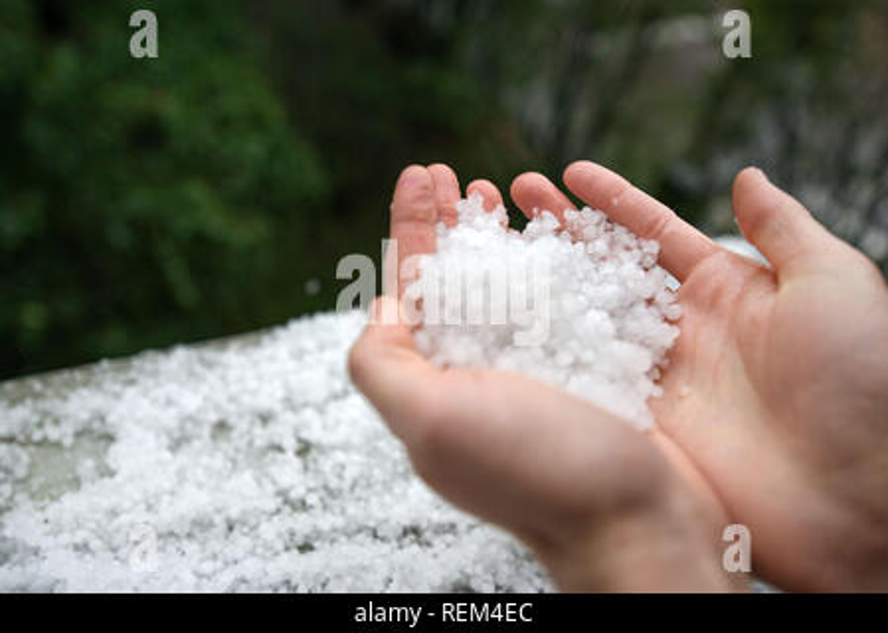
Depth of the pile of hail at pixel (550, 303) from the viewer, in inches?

12.6 in

